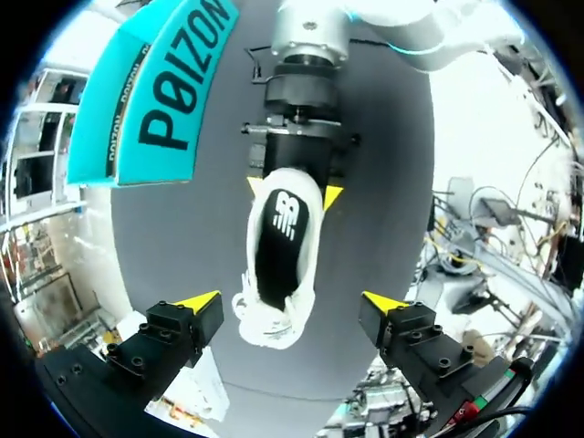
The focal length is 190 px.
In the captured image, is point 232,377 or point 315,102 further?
point 232,377

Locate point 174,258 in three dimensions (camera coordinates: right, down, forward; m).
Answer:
(-0.239, 0.071, 0.335)

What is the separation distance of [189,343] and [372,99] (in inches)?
13.63

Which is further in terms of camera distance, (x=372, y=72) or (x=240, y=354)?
(x=240, y=354)

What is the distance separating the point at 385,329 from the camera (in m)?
0.068

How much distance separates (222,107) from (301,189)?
0.227 meters

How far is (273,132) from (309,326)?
32.8 cm

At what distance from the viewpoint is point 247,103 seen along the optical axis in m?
0.261

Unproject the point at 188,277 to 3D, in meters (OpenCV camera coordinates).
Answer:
(-0.211, 0.109, 0.339)

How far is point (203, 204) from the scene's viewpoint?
0.303 metres

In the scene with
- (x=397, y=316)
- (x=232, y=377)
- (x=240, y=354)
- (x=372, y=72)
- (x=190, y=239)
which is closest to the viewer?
(x=397, y=316)

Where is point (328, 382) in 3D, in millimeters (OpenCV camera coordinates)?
(93, 408, 364)

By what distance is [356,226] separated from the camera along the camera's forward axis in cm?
28.0

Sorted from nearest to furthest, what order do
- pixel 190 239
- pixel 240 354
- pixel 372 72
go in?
1. pixel 372 72
2. pixel 190 239
3. pixel 240 354

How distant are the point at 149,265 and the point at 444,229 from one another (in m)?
1.258

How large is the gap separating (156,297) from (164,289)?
0.058 meters

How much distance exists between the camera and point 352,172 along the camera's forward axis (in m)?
0.264

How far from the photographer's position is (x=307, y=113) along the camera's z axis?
16.7 cm

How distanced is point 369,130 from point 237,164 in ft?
0.686

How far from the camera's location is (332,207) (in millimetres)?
278

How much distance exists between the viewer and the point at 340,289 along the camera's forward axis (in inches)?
11.95

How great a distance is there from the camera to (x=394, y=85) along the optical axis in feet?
0.737

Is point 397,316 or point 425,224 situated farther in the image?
point 425,224
